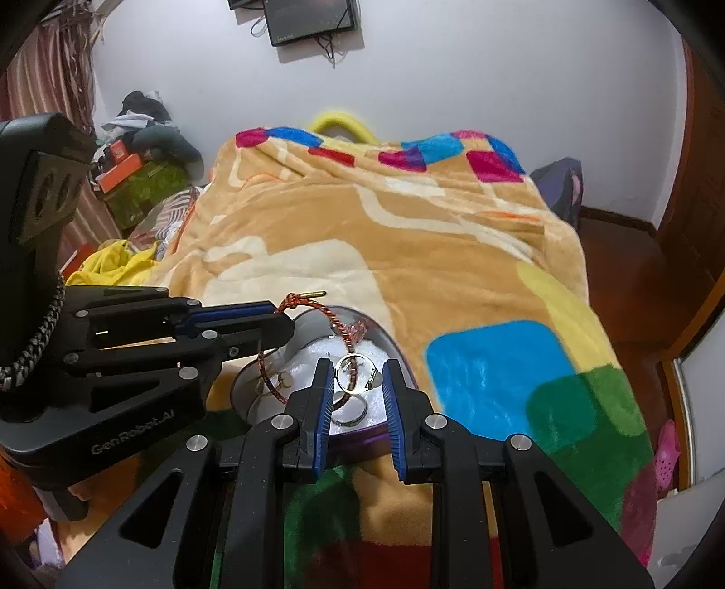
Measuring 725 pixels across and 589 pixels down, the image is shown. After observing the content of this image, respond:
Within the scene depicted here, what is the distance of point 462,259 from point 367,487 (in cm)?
20.1

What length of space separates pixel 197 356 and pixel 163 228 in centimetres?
105.6

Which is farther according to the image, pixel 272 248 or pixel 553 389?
pixel 272 248

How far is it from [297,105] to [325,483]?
149.2cm

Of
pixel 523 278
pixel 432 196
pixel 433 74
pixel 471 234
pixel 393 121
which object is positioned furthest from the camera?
pixel 393 121

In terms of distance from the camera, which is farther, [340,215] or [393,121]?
[393,121]

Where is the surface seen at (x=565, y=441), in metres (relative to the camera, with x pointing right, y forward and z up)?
(0.126, 0.114, -0.084)

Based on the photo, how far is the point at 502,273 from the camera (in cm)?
22.0

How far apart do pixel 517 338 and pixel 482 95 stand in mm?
1301

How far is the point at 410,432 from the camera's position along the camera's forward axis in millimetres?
75

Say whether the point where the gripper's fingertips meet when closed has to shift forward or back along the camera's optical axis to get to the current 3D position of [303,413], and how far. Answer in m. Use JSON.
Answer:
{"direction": "back", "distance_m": 0.045}

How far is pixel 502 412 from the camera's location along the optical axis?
5.44 inches

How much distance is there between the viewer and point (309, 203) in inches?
12.10

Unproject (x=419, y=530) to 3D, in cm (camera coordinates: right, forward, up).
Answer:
(3.1, 9.6, -11.0)

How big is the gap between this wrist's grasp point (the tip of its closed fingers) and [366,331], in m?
0.052

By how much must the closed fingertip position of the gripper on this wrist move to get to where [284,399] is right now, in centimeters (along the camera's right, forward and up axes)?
(-3.8, 1.4, -1.8)

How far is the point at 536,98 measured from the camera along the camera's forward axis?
2.719 ft

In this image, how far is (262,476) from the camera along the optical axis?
0.056 metres

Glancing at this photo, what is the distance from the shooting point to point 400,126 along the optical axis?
44.90 inches

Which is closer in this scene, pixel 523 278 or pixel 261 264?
pixel 523 278

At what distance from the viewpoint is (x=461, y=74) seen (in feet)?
2.851

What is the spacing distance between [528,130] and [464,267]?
1.311 meters

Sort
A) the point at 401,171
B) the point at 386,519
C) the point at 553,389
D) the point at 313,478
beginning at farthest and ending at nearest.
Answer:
the point at 401,171 > the point at 553,389 > the point at 386,519 > the point at 313,478

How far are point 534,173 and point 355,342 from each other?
4.577 ft

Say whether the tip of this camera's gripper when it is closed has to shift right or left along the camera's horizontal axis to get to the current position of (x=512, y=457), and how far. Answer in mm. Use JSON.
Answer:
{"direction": "right", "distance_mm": 43}

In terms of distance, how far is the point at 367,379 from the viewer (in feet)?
0.501

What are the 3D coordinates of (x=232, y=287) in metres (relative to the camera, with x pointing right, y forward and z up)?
(-0.121, 0.263, 0.012)
